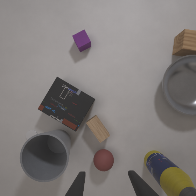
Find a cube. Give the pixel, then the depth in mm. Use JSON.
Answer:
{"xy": [185, 43], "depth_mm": 291}

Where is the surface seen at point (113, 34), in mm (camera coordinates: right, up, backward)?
(35, 143, -332)

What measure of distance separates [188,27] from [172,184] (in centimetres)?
32.7

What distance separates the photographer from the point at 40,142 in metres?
0.287

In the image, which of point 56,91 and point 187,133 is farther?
point 187,133

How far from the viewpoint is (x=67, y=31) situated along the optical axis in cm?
33.1

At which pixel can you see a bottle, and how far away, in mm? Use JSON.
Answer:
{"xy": [169, 175], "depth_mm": 230}

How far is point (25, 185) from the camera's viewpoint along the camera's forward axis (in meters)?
0.323

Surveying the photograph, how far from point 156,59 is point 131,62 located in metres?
0.058

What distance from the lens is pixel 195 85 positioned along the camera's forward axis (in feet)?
1.072

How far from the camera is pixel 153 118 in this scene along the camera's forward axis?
329 millimetres

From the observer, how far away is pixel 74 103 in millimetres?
289

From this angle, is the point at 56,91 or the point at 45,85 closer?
the point at 56,91

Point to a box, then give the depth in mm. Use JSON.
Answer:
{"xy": [66, 104], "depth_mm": 289}

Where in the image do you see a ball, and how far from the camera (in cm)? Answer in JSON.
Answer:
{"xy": [103, 159], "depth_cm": 28.5}

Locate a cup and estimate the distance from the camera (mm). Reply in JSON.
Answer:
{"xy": [46, 155], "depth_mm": 298}

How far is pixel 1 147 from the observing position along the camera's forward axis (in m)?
0.325

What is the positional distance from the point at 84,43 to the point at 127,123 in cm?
19.7

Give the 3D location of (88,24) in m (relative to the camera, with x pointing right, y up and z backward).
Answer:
(-0.021, 0.168, -0.332)

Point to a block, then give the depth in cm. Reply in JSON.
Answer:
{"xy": [98, 128], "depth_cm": 29.6}

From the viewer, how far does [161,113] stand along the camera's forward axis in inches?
12.95

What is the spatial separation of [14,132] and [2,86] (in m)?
0.105
